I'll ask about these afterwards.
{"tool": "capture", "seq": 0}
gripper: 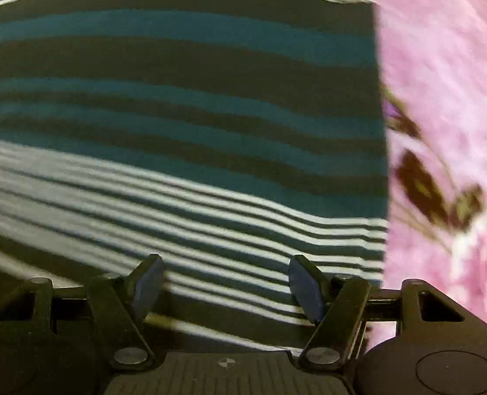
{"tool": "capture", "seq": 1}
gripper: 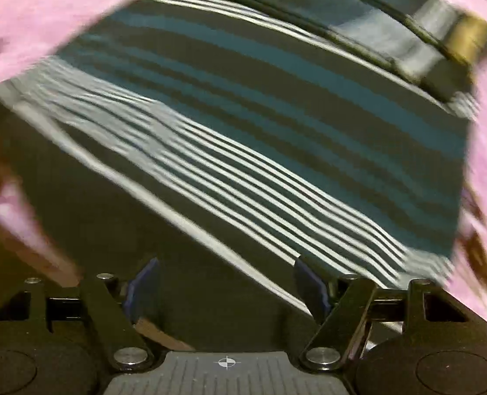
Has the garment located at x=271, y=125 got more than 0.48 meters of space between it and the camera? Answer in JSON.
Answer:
{"value": false}
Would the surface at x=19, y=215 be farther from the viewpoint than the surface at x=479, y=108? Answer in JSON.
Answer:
{"value": false}
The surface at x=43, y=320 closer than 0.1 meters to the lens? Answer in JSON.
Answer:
{"value": true}
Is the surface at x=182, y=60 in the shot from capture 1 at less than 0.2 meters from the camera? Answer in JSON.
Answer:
{"value": false}
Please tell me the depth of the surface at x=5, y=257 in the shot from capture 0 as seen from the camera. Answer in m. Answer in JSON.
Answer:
{"value_m": 0.182}
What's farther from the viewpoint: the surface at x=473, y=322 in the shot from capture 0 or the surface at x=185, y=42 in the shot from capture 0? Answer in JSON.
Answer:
{"value": "surface at x=185, y=42 in the shot from capture 0"}
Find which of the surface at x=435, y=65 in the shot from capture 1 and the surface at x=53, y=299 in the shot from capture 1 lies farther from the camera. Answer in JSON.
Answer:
{"value": "surface at x=435, y=65 in the shot from capture 1"}
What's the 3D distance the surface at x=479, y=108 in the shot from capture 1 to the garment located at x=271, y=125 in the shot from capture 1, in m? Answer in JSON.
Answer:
{"value_m": 0.251}
